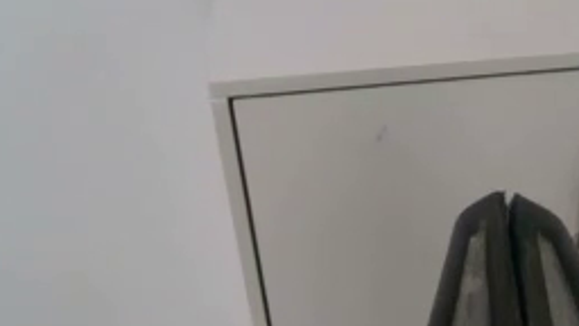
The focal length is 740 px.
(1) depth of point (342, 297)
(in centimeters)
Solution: 49.9 centimeters
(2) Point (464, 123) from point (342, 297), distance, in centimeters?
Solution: 14.6 centimeters
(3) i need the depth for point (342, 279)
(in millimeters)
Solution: 491 millimeters
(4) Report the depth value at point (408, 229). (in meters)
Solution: 0.477 meters
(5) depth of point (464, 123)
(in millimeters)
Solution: 443 millimeters
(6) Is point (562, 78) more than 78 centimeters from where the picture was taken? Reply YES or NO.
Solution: NO
